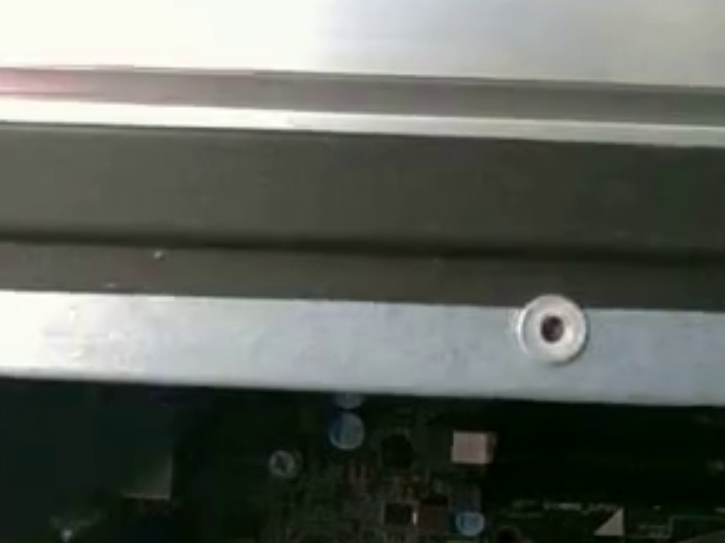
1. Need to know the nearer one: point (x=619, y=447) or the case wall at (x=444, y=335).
The case wall at (x=444, y=335)
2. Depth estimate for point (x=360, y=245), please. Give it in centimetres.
7.1 cm
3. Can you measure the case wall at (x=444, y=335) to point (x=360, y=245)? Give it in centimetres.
0.9 cm
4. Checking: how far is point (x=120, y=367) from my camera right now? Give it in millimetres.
74 mm
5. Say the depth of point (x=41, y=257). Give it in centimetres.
7.5 cm
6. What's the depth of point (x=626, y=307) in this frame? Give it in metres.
0.069 m
